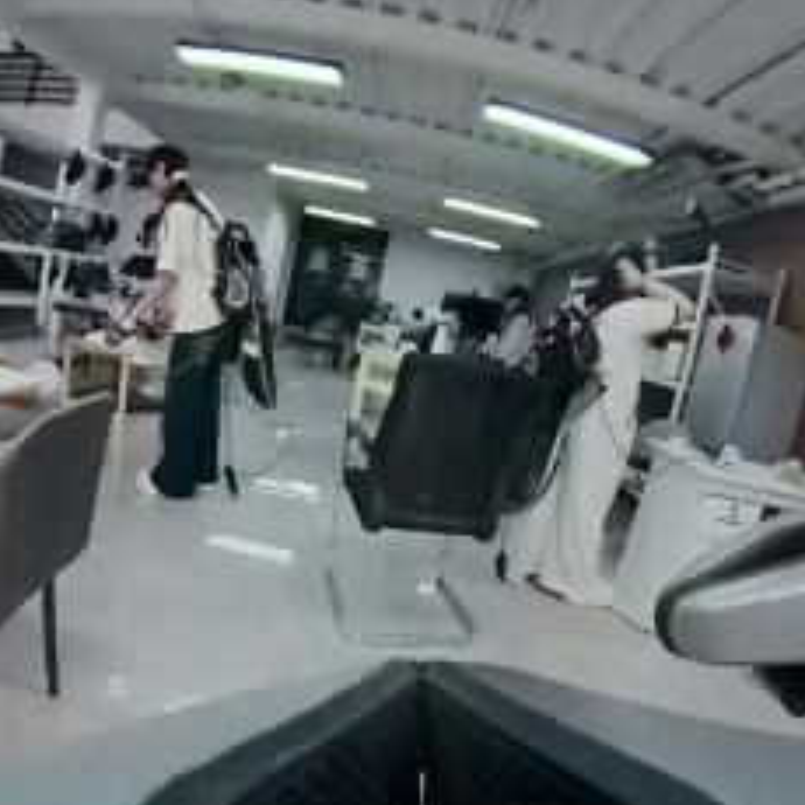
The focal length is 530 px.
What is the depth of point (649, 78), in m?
2.94
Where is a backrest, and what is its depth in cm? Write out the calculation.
Location: (460, 418)
Edges: (425, 520), (478, 360)
Apparent size = √((478 - 425)² + (520 - 360)²) = 169 px
Actual size ≈ 55.1 cm
Depth = focal length · actual size / apparent size = 530 · 55.1 / 169 = 172.8 cm
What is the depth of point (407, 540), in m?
2.50
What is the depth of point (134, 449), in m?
2.79
